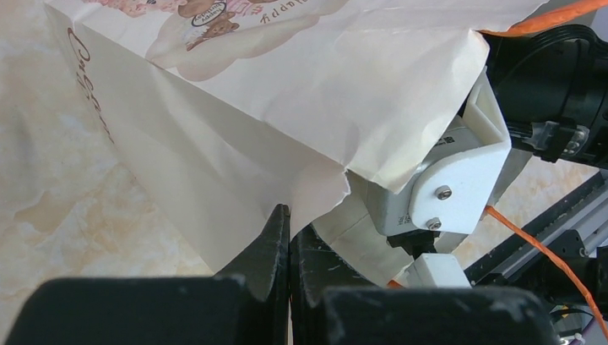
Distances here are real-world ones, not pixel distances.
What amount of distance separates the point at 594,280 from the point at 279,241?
0.524 metres

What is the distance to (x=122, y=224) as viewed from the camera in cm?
31.0

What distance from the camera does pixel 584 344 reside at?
0.547 metres

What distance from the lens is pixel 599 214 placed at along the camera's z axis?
24.72 inches

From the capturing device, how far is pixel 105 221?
0.304 meters

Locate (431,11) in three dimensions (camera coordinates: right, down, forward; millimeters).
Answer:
(43, -55, 124)

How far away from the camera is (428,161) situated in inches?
5.06

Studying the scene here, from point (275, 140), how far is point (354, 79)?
0.033 metres

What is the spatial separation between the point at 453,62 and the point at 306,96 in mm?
46

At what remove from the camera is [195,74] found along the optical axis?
14.2cm

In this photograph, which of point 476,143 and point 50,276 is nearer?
point 476,143

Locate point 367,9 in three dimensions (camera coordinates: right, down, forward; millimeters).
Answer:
(23, -60, 134)

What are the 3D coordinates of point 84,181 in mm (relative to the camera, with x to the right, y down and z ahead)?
(-187, 8, 302)

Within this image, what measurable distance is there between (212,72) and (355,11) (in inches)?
2.33

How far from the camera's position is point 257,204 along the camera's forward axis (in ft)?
0.503

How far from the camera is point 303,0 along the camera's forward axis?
15.2cm

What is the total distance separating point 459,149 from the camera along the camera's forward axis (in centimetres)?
12.8

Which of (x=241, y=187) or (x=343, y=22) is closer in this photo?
(x=343, y=22)

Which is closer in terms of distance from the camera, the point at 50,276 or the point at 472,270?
the point at 50,276

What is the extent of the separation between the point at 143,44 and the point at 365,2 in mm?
100

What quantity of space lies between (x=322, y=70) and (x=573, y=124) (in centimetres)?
12.7

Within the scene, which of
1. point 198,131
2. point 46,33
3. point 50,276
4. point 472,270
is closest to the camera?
point 198,131

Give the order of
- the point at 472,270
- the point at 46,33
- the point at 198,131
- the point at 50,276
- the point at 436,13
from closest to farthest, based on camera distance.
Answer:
the point at 436,13 → the point at 198,131 → the point at 50,276 → the point at 46,33 → the point at 472,270
